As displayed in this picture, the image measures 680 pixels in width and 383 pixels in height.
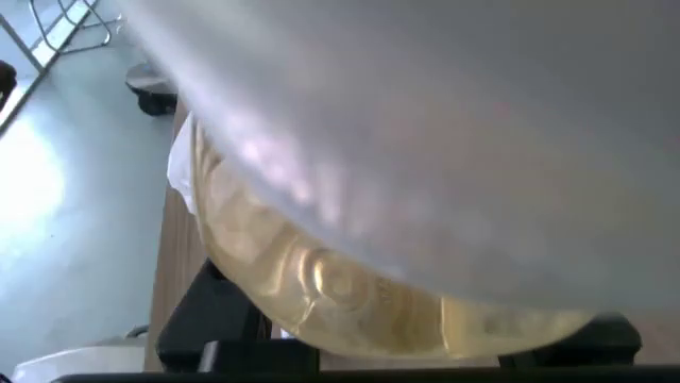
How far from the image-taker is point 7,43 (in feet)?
7.212

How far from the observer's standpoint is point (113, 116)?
1950 millimetres

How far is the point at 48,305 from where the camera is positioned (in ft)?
3.919

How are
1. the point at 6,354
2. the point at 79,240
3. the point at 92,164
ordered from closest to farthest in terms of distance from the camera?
1. the point at 6,354
2. the point at 79,240
3. the point at 92,164

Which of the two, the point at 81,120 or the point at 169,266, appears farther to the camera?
the point at 81,120

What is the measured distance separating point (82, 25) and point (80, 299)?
106.75 inches

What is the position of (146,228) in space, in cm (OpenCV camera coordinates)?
(-79.1, 15.6, 140.2)

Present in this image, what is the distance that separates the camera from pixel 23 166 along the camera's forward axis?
1.677 m

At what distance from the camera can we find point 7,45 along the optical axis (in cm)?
220.3

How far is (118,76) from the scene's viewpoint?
2.275m

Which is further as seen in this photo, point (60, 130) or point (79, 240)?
point (60, 130)

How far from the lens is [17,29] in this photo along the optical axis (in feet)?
7.605

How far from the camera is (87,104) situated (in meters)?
2.047

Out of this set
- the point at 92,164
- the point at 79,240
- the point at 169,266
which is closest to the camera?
the point at 169,266

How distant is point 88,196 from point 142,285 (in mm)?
590

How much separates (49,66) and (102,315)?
2186 mm

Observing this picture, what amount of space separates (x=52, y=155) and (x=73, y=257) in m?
0.737

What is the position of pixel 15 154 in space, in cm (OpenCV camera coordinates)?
(-165.5, -17.9, 174.4)

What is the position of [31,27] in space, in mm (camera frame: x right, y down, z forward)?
(-2187, -1152, 2428)

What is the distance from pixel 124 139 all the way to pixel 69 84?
874 millimetres

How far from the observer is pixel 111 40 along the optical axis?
2.661 metres

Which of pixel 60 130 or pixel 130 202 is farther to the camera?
pixel 60 130

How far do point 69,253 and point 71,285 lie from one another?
0.508 ft
